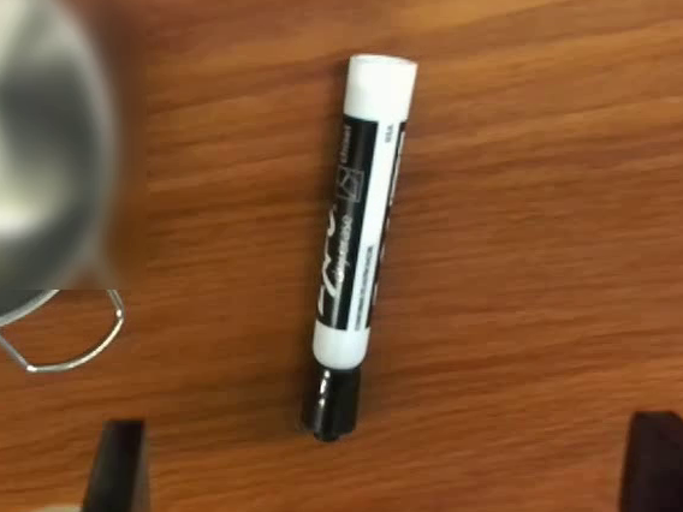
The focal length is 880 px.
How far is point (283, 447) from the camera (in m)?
0.309
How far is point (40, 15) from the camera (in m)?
0.245
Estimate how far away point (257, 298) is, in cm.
28.5
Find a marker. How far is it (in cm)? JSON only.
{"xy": [378, 89], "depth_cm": 24.6}
